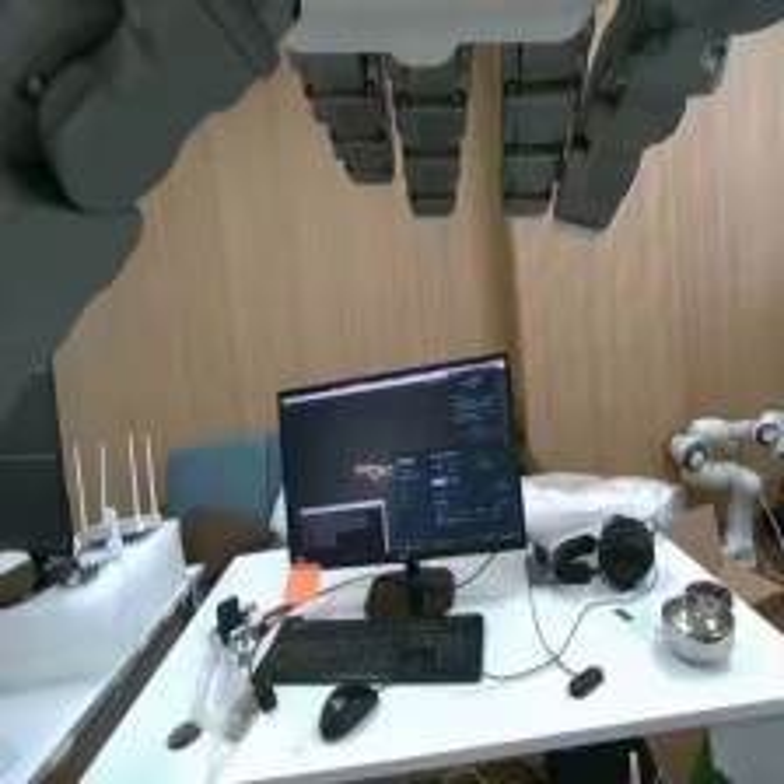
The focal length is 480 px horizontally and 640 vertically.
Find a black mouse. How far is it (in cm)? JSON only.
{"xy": [348, 708], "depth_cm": 79.6}
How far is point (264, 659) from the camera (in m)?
0.982
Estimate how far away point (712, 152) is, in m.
2.614
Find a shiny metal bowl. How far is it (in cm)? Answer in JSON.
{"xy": [698, 624], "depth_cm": 81.9}
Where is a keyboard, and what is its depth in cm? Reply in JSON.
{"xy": [376, 649], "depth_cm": 95.6}
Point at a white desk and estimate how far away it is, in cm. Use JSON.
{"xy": [533, 701], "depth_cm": 78.9}
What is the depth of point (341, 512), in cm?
112.8
